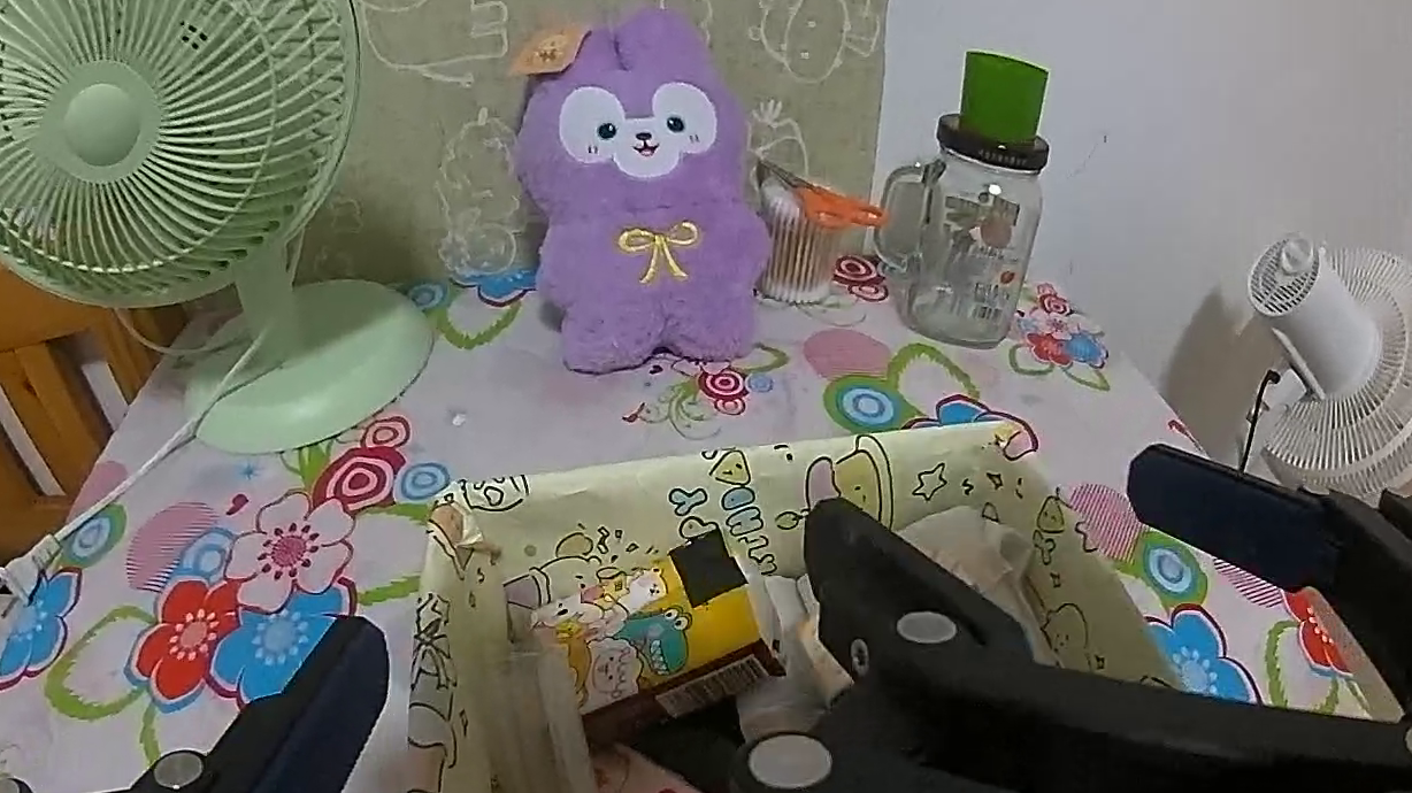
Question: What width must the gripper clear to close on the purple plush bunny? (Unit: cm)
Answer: approximately 11.9 centimetres

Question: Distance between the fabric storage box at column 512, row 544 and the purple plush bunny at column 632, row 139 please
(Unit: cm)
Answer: approximately 25.9 centimetres

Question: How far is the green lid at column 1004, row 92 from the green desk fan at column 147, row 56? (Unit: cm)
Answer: approximately 43.0 centimetres

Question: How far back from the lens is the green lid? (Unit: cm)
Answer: approximately 33.8 centimetres

